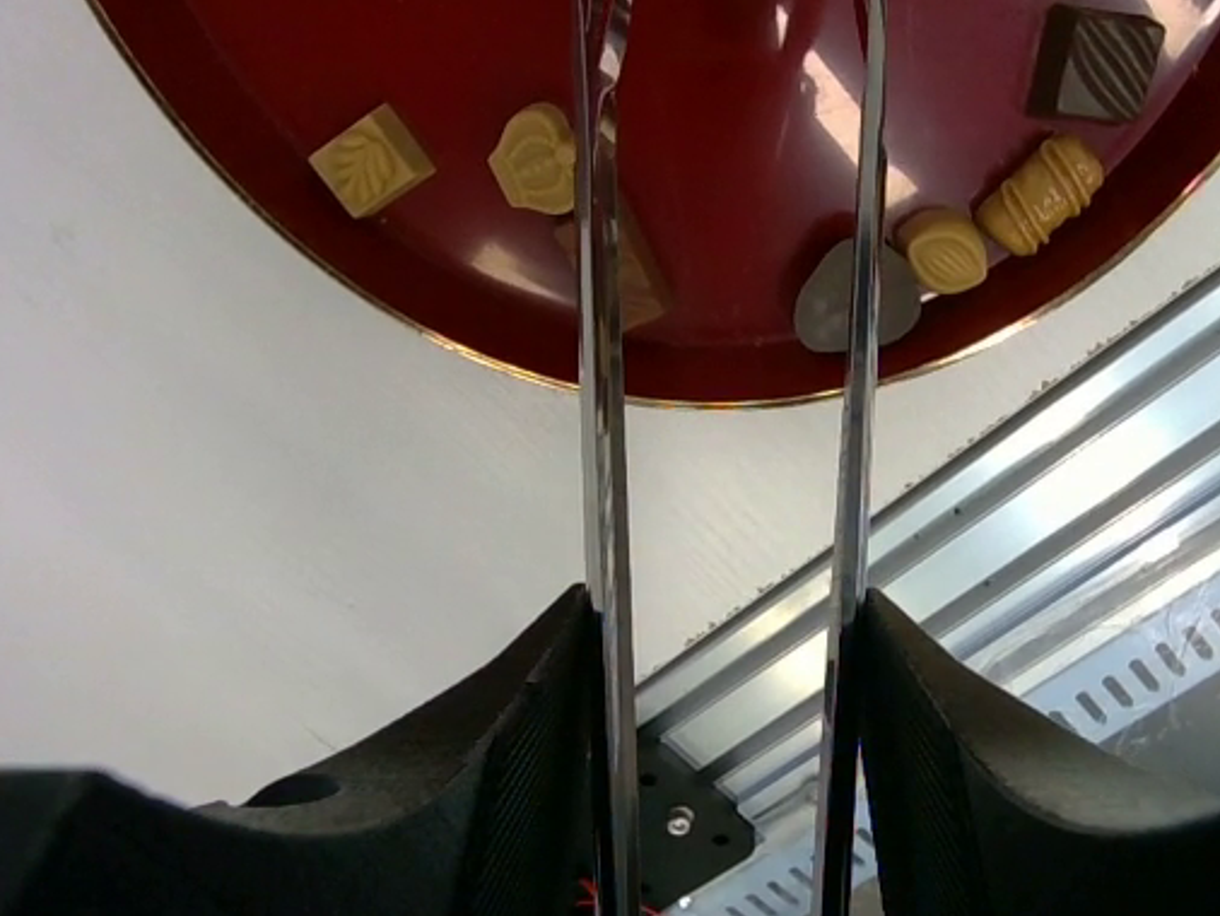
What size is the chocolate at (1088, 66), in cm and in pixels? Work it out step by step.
Actual size ≈ 2.8 cm
Edge pixels: (1038, 58), (1152, 77)
Apparent size = √((1152 - 1038)² + (77 - 58)²) = 116 px
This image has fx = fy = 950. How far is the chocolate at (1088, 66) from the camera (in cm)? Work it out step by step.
Depth = focal length × actual size / apparent size = 950 × 2.8 / 116 = 22.9 cm
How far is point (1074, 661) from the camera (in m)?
0.334
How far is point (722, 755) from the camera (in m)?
0.352
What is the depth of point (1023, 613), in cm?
32.5
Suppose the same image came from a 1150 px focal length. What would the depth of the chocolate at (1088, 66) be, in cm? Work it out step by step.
Depth = focal length × actual size / apparent size = 1150 × 2.8 / 116 = 27.8 cm
